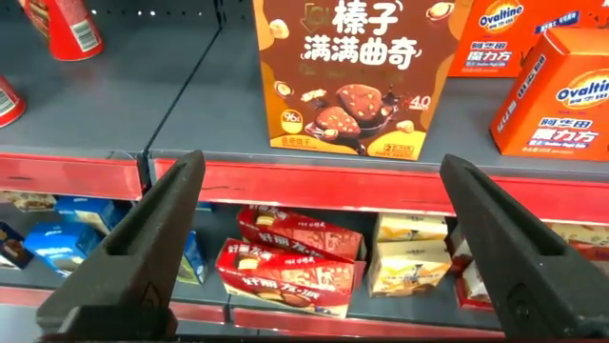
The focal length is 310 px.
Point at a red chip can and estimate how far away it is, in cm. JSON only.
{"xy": [60, 17], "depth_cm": 38.6}
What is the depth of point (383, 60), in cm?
21.6
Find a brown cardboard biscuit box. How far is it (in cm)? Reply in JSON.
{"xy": [356, 53], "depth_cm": 21.4}
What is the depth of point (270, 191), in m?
0.294
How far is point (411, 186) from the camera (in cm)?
28.0
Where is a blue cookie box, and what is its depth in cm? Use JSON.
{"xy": [60, 241], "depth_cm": 56.2}
